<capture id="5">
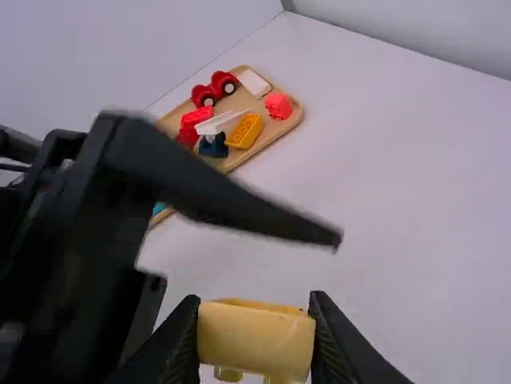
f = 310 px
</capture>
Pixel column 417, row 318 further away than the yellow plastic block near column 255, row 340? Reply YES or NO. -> YES
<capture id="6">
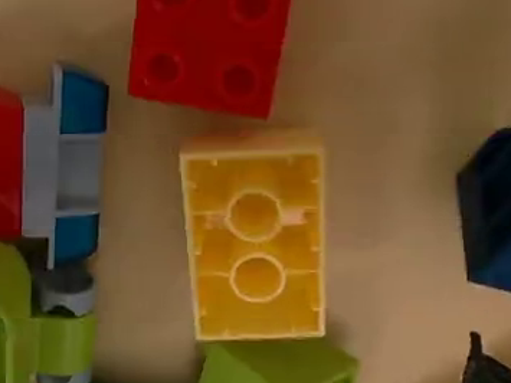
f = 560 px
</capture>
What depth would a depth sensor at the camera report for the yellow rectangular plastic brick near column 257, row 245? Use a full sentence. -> The camera is separated from the yellow rectangular plastic brick near column 257, row 245 by 5.2 inches.
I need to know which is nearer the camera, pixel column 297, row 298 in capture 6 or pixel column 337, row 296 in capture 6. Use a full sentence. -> Between pixel column 297, row 298 in capture 6 and pixel column 337, row 296 in capture 6, the one closer to the camera is pixel column 297, row 298 in capture 6.
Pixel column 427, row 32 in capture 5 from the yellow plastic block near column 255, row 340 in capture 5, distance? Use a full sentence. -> The real-world distance between pixel column 427, row 32 in capture 5 and the yellow plastic block near column 255, row 340 in capture 5 is approximately 20.5 inches.
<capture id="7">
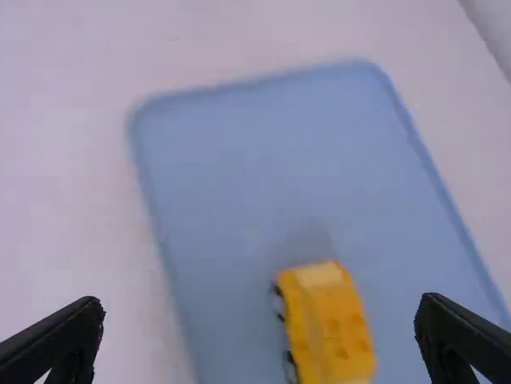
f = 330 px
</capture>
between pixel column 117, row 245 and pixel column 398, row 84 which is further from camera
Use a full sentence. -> Between pixel column 117, row 245 and pixel column 398, row 84, the greater distance from the camera belongs to pixel column 398, row 84.
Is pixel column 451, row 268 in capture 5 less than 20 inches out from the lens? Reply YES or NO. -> YES
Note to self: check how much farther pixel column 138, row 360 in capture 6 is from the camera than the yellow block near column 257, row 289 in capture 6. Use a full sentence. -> The depth gap between the yellow block near column 257, row 289 in capture 6 and the farther pixel column 138, row 360 in capture 6 is 1.2 inches.
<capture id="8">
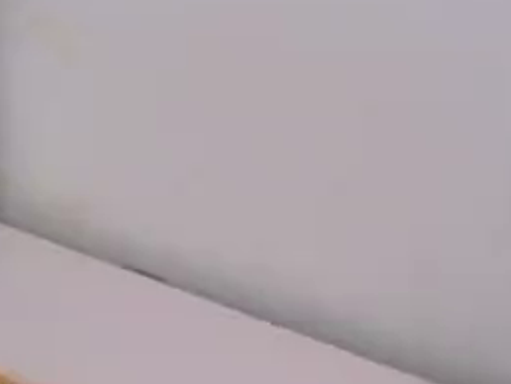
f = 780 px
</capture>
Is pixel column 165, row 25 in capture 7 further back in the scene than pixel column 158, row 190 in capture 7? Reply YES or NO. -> YES
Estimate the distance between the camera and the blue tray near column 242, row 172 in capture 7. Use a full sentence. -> Along the camera's viewing axis, the blue tray near column 242, row 172 in capture 7 is 11.1 inches out.
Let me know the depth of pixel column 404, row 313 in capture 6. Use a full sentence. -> The estimated depth of pixel column 404, row 313 in capture 6 from the camera is 6.5 inches.
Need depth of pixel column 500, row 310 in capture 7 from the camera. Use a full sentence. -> Pixel column 500, row 310 in capture 7 appears at a camera distance of 11.4 inches.
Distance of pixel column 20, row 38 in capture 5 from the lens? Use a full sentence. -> Seen from the camera, pixel column 20, row 38 in capture 5 lies at a depth of 23.0 inches.
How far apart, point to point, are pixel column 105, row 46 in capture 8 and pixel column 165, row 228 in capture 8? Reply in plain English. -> Straight-line distance, pixel column 105, row 46 in capture 8 to pixel column 165, row 228 in capture 8: 6.2 inches.
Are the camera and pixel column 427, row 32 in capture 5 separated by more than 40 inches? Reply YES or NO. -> NO
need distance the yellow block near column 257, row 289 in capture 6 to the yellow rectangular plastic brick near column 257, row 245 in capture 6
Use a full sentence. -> The actual distance between the yellow block near column 257, row 289 in capture 6 and the yellow rectangular plastic brick near column 257, row 245 in capture 6 is close to 0.5 inches.
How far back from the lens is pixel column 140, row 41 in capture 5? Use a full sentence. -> The camera is separated from pixel column 140, row 41 in capture 5 by 26.3 inches.
